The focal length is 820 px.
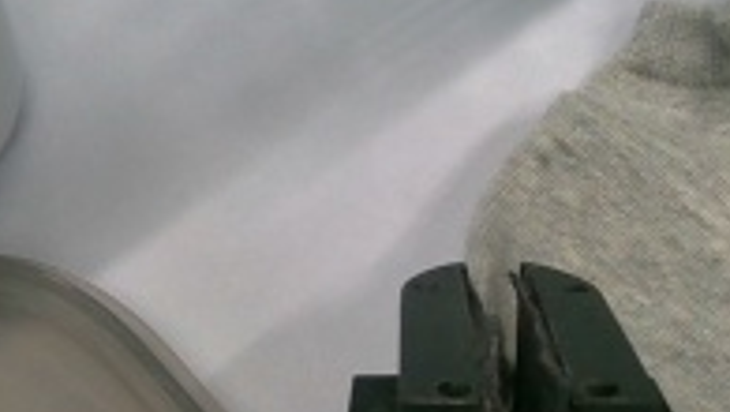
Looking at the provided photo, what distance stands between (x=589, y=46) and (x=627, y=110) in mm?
32

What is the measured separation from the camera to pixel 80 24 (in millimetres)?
160

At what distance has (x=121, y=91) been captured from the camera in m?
0.151

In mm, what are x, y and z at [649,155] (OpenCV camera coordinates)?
(44, -8, 124)

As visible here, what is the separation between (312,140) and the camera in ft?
0.477

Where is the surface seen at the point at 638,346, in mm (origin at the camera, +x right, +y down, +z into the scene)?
(37, 19, 106)

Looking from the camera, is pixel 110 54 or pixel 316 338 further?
pixel 110 54

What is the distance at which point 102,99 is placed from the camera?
5.92 inches

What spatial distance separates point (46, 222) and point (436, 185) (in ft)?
0.212

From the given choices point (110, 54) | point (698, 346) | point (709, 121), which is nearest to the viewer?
point (698, 346)

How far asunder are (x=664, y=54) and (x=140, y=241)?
0.093m

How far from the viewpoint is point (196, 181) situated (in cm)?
14.1

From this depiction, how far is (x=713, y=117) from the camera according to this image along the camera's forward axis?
13.2 centimetres

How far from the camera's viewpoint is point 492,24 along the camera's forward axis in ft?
0.527

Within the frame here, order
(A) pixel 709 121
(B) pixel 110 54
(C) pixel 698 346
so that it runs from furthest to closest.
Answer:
(B) pixel 110 54
(A) pixel 709 121
(C) pixel 698 346

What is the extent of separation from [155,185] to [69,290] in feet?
0.077

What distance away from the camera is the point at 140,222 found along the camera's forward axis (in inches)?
5.37

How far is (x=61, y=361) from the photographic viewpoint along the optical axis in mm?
120

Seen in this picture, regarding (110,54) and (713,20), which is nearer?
(713,20)

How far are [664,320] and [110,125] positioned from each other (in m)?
0.098

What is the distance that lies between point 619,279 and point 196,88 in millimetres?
83

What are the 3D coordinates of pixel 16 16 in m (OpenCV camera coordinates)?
(-0.066, -0.035, 0.161)

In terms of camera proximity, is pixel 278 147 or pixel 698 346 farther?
pixel 278 147
